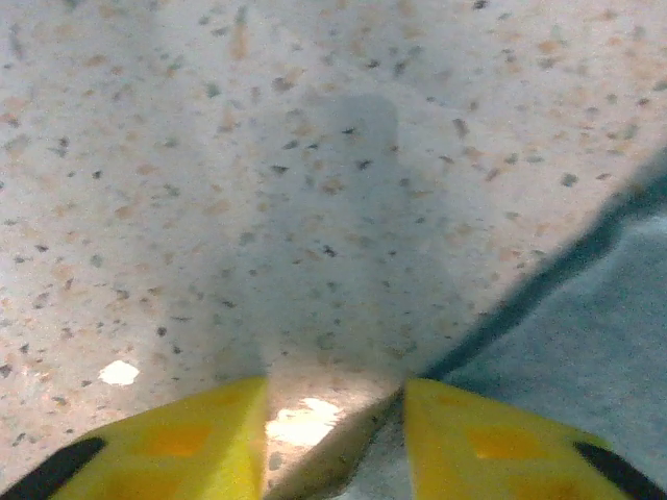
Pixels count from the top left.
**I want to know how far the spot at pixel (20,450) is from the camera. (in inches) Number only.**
3.7

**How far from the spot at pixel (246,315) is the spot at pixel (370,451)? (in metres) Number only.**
0.044

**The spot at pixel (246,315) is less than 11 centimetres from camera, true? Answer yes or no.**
yes

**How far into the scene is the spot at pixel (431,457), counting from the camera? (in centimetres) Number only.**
7.3

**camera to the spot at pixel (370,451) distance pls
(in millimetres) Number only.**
95

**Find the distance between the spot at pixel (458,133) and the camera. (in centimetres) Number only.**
8.0

